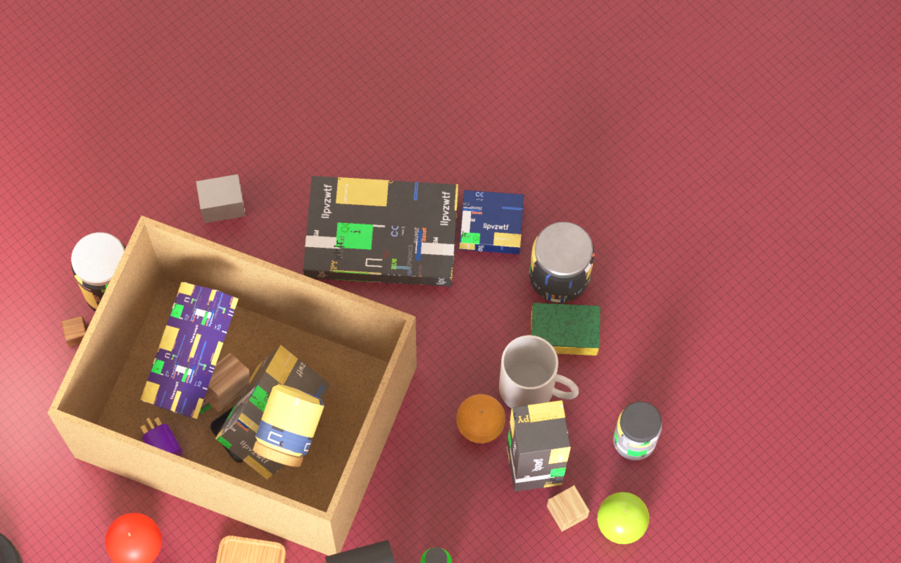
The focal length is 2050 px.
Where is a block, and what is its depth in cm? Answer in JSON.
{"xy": [220, 198], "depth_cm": 297.4}
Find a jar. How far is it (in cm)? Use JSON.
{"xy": [637, 431], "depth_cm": 281.0}
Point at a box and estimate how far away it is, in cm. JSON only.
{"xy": [538, 445], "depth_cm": 270.0}
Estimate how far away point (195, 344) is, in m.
2.744
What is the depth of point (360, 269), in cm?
295.9
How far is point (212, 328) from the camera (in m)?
2.751
